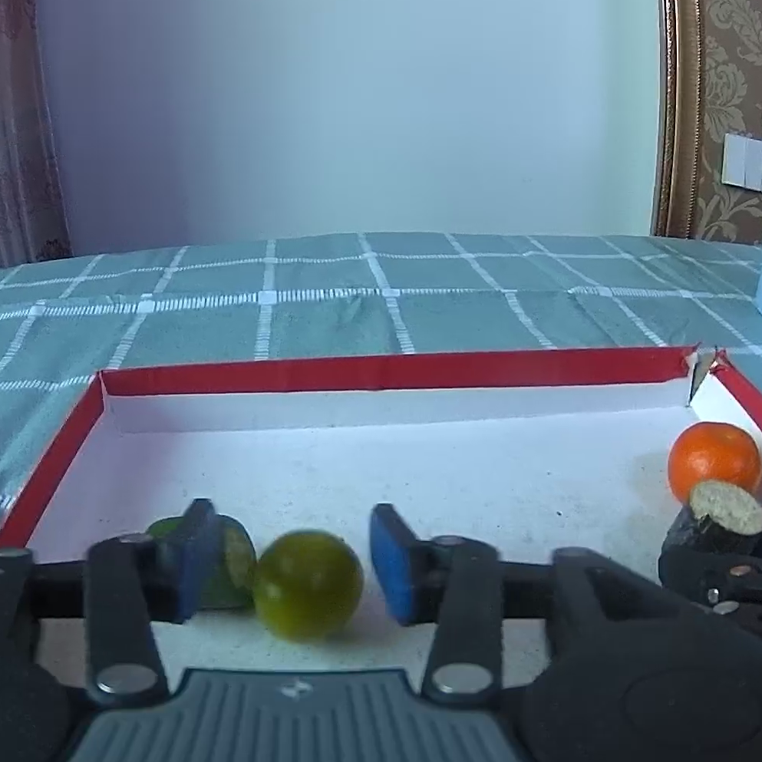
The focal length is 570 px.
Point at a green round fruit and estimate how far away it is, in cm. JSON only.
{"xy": [307, 585], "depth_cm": 14.0}
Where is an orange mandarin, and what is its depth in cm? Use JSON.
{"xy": [714, 461], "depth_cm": 18.3}
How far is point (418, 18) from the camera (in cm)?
84.8
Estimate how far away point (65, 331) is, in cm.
38.8
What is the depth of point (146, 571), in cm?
9.5
